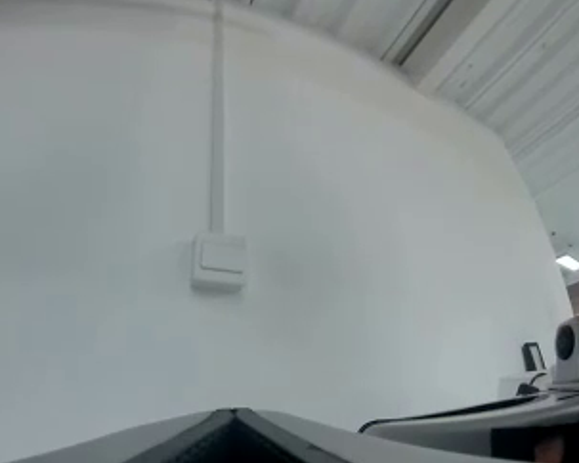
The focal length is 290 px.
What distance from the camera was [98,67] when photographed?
1.844ft

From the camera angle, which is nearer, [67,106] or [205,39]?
[67,106]

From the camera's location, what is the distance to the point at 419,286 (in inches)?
26.64

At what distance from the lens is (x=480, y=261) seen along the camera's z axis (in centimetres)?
89.1

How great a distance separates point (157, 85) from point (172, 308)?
0.536 m

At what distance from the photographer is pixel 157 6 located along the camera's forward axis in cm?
81.0

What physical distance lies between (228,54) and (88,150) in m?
0.545

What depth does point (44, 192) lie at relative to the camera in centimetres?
37.9

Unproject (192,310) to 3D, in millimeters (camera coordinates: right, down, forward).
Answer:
(-146, 121, 409)

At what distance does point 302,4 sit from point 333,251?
1.149 m

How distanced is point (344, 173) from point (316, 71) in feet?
1.521

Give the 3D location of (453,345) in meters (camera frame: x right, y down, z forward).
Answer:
(0.411, 0.265, 0.651)

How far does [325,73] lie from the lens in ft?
3.246

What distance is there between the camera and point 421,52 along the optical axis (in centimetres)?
130.8

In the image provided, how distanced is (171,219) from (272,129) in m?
0.363

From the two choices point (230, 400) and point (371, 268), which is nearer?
point (230, 400)

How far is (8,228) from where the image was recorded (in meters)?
0.324

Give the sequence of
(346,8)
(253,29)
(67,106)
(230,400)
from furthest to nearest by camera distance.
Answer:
(346,8)
(253,29)
(67,106)
(230,400)

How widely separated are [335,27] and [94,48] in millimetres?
1055

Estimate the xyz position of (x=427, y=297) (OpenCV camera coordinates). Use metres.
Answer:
(0.334, 0.151, 0.672)

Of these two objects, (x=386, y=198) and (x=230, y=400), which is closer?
(x=230, y=400)

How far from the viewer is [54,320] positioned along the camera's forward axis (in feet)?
1.002

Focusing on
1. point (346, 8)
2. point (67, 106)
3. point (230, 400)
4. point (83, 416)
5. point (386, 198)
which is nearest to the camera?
point (83, 416)
